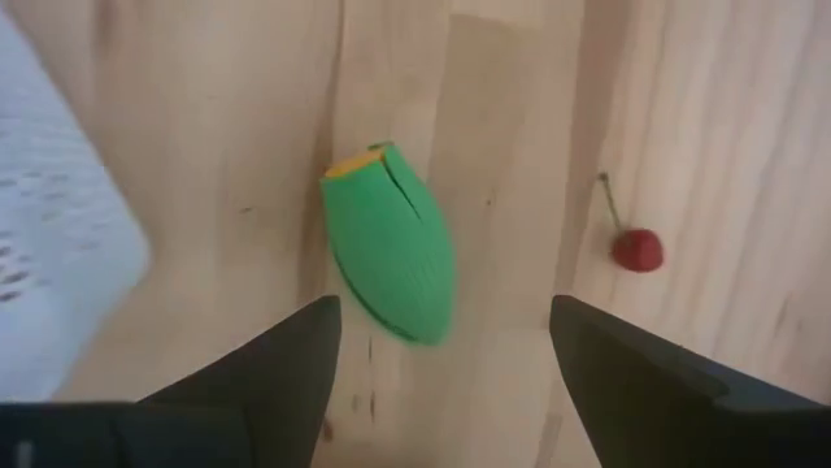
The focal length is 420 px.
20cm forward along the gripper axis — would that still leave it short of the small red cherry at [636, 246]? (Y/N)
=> N
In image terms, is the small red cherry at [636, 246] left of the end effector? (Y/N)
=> N
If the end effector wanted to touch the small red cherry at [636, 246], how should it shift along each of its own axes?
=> right by 11.2cm / down by 3.0cm / forward by 11.6cm
